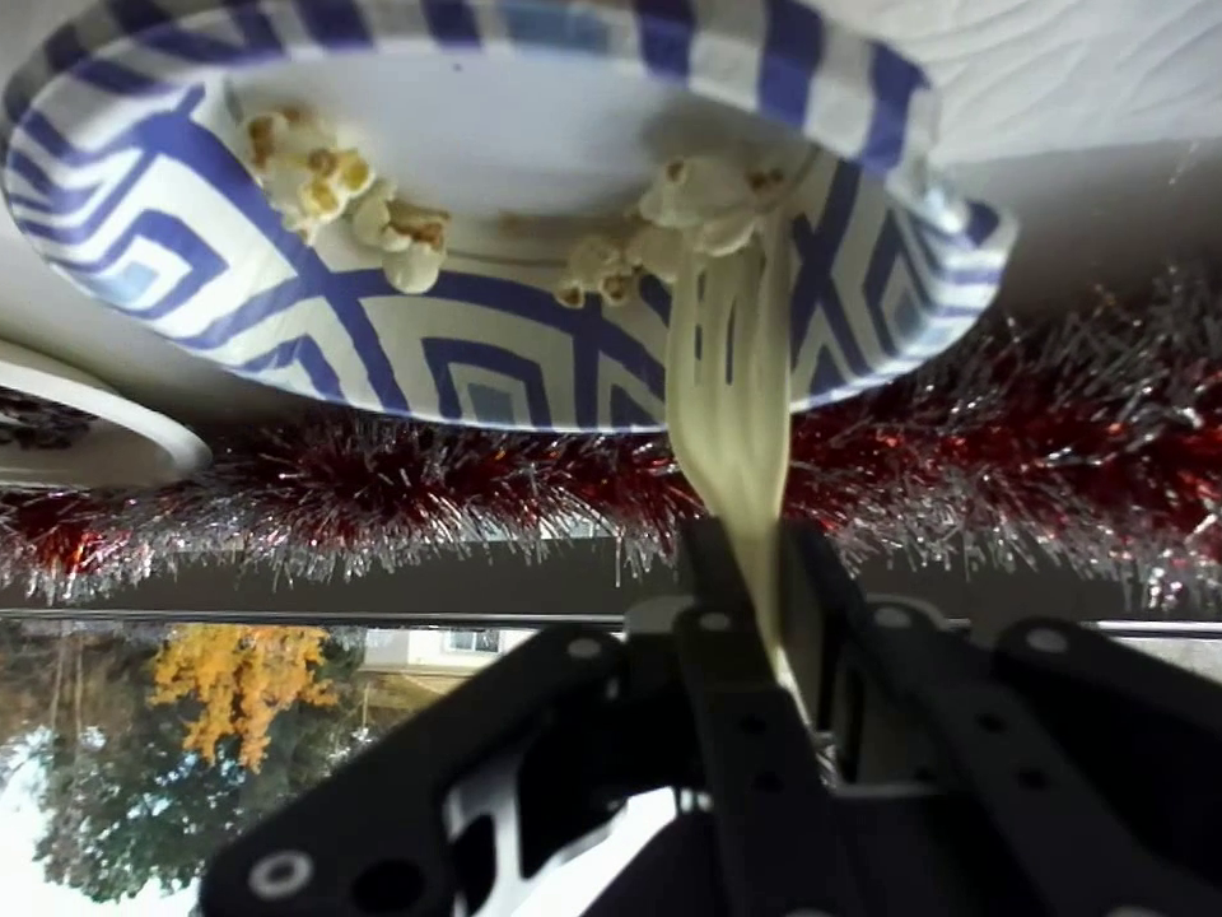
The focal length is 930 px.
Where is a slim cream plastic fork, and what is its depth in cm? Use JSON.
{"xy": [726, 377], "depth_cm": 17.2}
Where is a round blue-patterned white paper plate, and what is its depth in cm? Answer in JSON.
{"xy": [522, 103], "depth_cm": 15.4}
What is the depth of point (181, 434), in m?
0.33
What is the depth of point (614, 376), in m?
0.21
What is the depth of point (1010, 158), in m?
0.17
